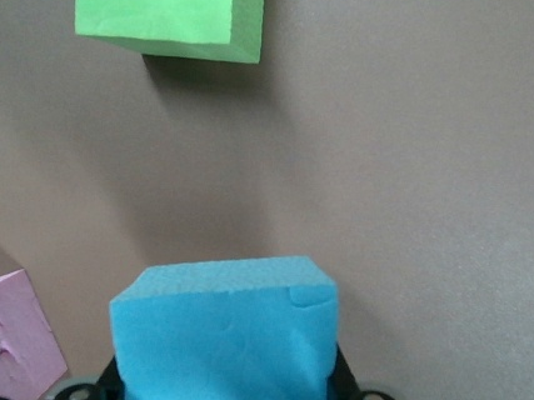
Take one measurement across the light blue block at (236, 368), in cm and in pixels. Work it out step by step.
Real size ≈ 5.4 cm
Edge pixels: (119, 368), (332, 368)
Size in the image = 332 - 119 = 213 px
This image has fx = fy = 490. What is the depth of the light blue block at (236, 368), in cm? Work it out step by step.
Distance from the camera = focal length * real size / size in the image = 490 * 5.4 / 213 = 12.4 cm
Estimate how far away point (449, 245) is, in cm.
23.1
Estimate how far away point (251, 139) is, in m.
0.237
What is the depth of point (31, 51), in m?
0.247
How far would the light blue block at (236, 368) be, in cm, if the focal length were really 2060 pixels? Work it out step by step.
Distance from the camera = focal length * real size / size in the image = 2060 * 5.4 / 213 = 52.2 cm
